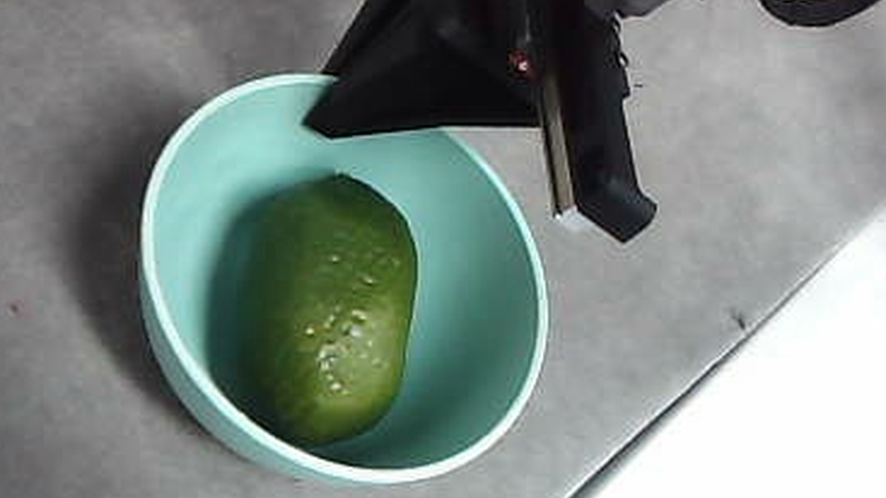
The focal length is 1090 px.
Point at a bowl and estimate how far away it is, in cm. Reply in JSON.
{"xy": [479, 262], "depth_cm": 34.1}
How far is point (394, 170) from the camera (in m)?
0.34
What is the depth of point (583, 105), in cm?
27.3
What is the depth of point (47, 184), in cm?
32.5
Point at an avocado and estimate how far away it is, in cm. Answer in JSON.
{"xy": [331, 308], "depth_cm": 30.1}
